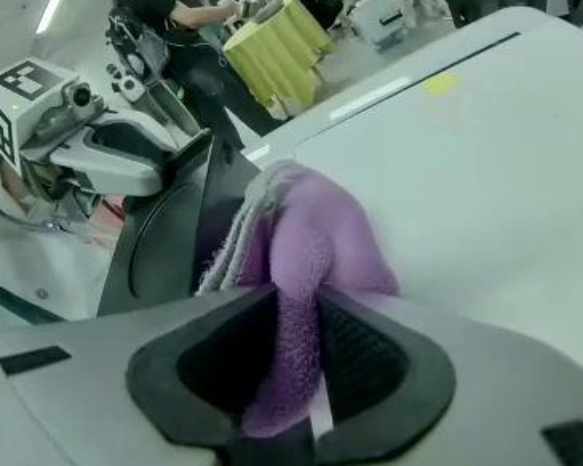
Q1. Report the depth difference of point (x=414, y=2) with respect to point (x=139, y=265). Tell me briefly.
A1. Close to 103 centimeters.

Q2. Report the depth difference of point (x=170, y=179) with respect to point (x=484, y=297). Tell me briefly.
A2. Close to 7 centimeters.

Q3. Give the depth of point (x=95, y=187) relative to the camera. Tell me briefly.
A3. 16 centimeters from the camera.

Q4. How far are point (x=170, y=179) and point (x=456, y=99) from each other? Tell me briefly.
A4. Looks like 23 centimeters.

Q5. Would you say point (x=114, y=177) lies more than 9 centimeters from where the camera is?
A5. yes

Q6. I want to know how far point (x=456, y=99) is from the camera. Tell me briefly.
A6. Maybe 14 centimeters.

